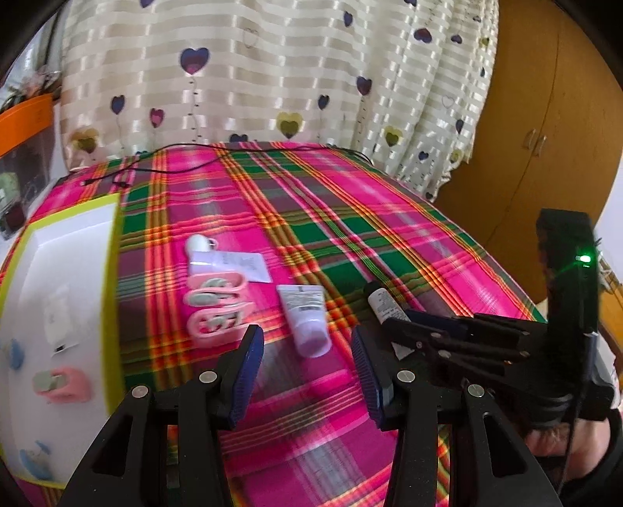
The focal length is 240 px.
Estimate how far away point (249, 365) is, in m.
0.092
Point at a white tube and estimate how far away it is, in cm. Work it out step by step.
Location: (303, 303)
Edge pixels: (287, 322), (325, 317)
Span in pixels = √((325 - 287)² + (322 - 317)²) = 38 px
True span ≈ 2.6 cm
Distance from the camera = focal length × true span / span in pixels = 240 × 2.6 / 38 = 16.4 cm
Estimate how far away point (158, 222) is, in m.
0.231
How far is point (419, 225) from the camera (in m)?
0.349
